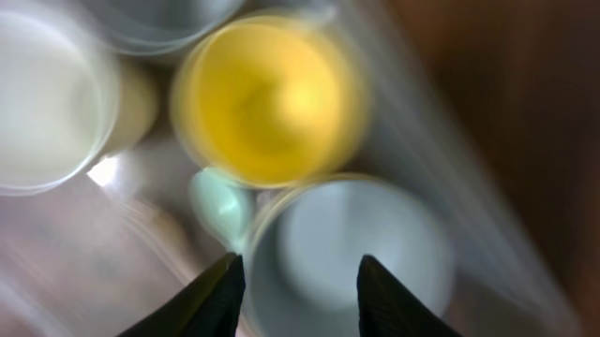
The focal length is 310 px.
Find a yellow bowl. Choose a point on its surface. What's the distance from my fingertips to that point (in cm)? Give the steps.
Where the fingertips would meet: pixel (296, 278), depth ≈ 9.5 cm
Yellow bowl: pixel (269, 121), depth ≈ 14.6 cm
Forward = object depth − fingertip depth = 14.6 − 9.5 = 5.1 cm
Right of the fingertips ≈ -1.3 cm
Down from the fingertips ≈ -5.7 cm
Straight-line distance = √(forward² + right² + down²) = √(5.1² + (-1.3)² + (-5.7)²) = 7.8 cm
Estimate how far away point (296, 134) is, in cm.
14.6
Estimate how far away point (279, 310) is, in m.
0.201
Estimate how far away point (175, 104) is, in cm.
21.5
